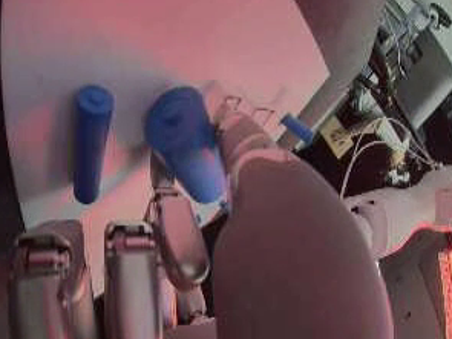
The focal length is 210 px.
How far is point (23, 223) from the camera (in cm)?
8.6
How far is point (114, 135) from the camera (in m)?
0.10
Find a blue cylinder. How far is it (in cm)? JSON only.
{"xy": [92, 103], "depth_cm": 6.4}
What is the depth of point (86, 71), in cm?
6.4
